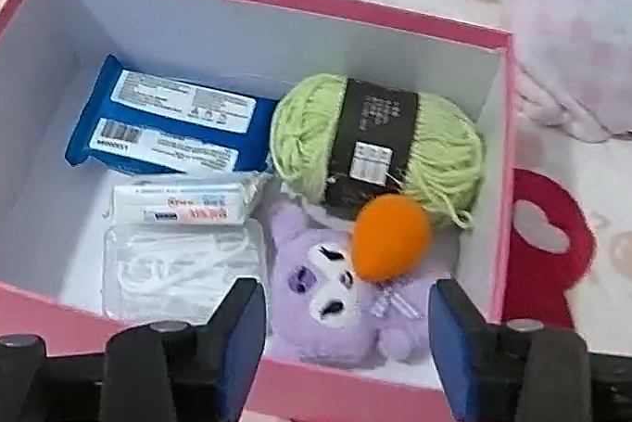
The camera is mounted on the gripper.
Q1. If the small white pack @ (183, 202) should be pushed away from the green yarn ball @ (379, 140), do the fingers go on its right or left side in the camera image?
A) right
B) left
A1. A)

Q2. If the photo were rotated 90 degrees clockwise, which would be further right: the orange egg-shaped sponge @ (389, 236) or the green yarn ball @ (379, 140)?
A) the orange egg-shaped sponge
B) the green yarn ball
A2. B)

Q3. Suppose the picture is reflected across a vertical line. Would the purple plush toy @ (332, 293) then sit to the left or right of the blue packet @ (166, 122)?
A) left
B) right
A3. A)

